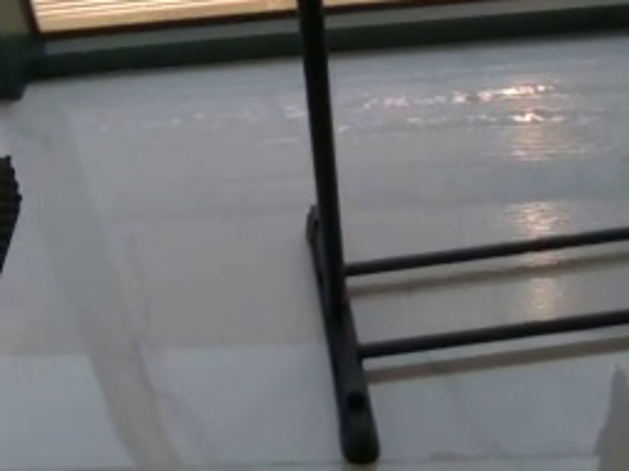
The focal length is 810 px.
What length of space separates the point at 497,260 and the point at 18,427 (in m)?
0.44

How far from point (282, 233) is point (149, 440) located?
0.25 m

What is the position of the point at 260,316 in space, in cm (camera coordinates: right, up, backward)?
(-4.9, -7.0, -70.1)

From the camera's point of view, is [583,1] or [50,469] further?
[583,1]

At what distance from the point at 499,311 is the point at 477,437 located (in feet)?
0.45

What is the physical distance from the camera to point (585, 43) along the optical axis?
1.01 m

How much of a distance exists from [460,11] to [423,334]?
0.54m

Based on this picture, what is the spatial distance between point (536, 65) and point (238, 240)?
1.475 ft

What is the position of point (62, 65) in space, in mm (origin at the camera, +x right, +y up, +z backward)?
(-339, 229, -1049)

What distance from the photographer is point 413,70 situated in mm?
1005

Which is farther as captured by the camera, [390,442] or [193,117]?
[193,117]

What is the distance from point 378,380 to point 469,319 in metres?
0.11

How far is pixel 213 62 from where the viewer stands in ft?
3.48

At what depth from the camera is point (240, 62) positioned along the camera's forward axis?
1.06 meters

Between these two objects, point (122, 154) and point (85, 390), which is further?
point (122, 154)

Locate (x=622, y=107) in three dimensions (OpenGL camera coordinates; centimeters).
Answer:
(33.6, 14.2, -90.1)

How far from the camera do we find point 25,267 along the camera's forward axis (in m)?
0.76

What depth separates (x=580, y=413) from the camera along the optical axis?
0.61 m

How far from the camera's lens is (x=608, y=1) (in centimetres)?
104.5

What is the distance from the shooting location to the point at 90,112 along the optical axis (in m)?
0.99

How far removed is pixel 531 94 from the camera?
93.0cm
